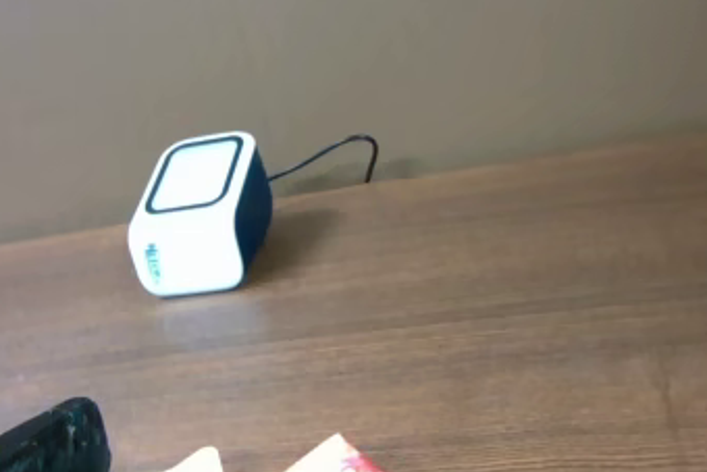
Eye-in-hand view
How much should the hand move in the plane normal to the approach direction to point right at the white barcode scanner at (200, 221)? 17.6cm to the left, 16.2cm down
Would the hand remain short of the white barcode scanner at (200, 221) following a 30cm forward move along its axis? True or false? true
